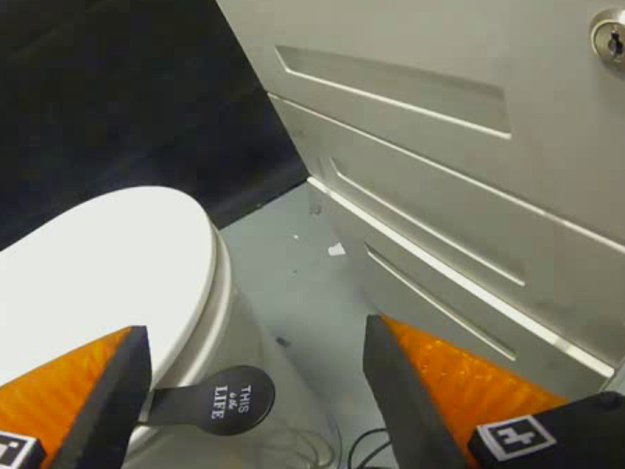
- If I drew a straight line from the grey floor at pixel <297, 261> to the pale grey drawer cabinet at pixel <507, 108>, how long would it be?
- 898 mm
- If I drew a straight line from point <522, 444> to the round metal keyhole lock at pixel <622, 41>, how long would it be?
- 118 mm
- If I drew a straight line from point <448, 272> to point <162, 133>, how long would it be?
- 938 mm
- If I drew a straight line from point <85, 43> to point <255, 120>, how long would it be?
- 509 mm
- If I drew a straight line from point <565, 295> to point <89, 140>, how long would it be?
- 1079 mm
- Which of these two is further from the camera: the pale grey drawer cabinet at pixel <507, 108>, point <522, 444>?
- the pale grey drawer cabinet at pixel <507, 108>
